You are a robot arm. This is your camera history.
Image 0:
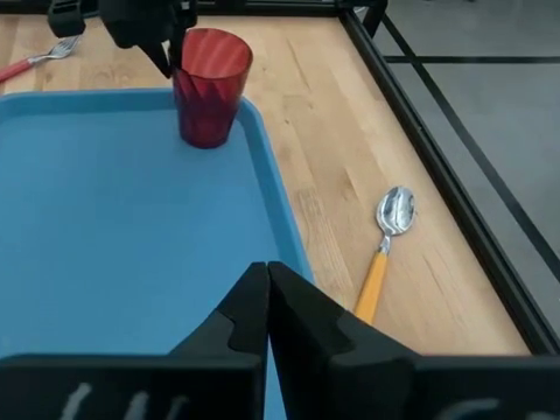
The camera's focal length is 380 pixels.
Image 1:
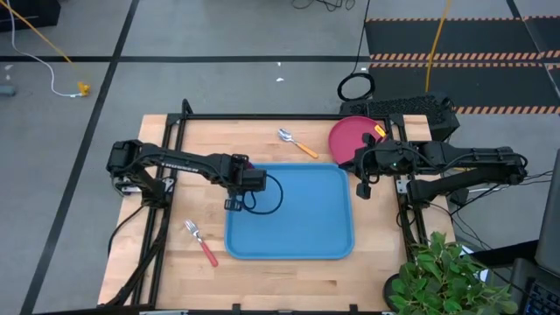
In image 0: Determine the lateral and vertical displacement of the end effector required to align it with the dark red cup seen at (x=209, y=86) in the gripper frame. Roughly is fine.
Left: 3 cm / up: 4 cm
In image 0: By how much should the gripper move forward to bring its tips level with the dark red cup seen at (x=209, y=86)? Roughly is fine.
29 cm
